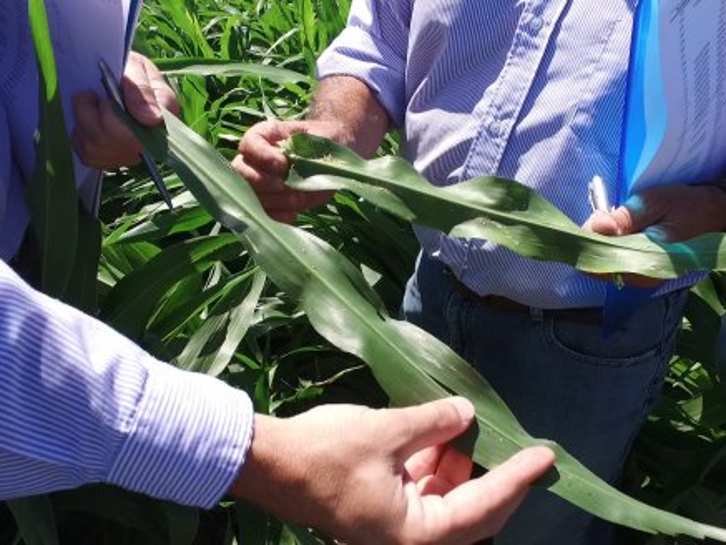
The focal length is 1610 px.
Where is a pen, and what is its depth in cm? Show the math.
Position in the image: (143, 155)
Edge pixels: (98, 60), (171, 210)
Size in the image = √((171 − 98)² + (210 − 60)²) = 167 px
True size ≈ 13.5 cm
Distance from the camera = focal length × true size / size in the image = 1610 × 13.5 / 167 = 130.1 cm
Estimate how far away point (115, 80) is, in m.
1.31
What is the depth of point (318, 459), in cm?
107.5
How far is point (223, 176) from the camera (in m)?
1.33
